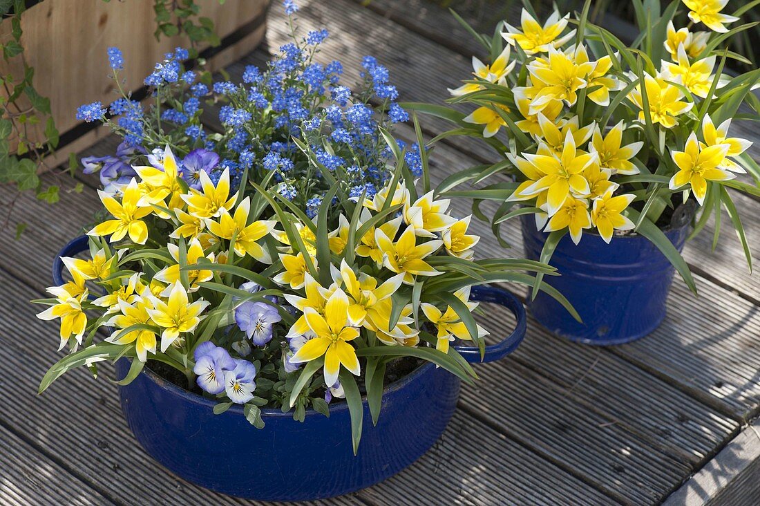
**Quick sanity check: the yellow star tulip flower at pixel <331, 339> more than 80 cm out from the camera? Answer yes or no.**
yes

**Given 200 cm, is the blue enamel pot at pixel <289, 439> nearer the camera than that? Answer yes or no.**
yes

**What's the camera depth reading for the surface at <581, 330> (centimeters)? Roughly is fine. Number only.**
136

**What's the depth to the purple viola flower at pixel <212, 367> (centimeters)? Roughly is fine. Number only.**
108

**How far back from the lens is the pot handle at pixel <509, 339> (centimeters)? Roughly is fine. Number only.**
116

